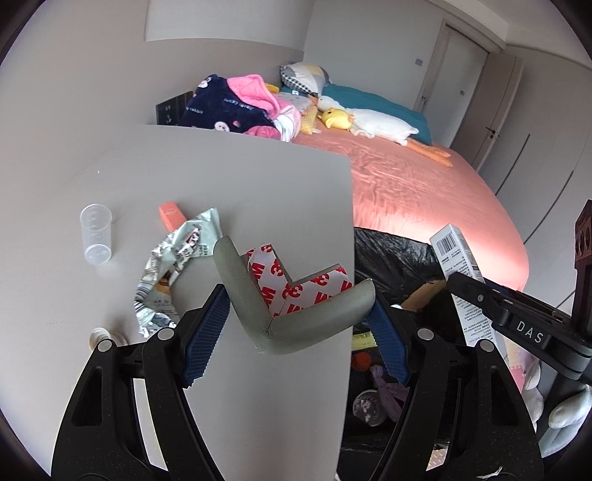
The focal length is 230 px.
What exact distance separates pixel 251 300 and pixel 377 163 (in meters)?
1.201

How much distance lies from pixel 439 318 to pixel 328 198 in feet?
1.375

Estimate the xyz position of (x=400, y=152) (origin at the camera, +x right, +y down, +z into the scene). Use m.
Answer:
(0.675, -0.549, 1.325)

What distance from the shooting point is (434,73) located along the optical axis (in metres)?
2.641

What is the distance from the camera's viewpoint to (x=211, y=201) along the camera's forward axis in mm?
271

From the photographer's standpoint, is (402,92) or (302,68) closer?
(302,68)

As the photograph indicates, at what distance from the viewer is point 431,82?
275.8 centimetres

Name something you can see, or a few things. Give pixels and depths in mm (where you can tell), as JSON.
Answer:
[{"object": "small cap", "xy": [102, 337]}, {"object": "grey corner guard", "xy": [292, 315], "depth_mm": 84}, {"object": "table", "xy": [241, 192], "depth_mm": 293}, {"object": "wrapper", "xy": [178, 259], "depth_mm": 188}]

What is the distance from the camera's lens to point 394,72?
2.111 m

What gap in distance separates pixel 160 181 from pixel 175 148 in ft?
0.359

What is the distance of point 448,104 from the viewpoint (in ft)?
9.672

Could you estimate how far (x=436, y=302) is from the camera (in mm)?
490

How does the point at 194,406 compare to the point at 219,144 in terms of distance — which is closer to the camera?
the point at 194,406

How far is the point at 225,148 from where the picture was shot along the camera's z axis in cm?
36.9

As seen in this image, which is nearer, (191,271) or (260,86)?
(191,271)

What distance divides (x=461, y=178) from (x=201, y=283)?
5.790 ft

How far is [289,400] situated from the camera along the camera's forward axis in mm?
139

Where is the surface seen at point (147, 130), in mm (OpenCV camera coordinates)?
(-341, -243, 397)
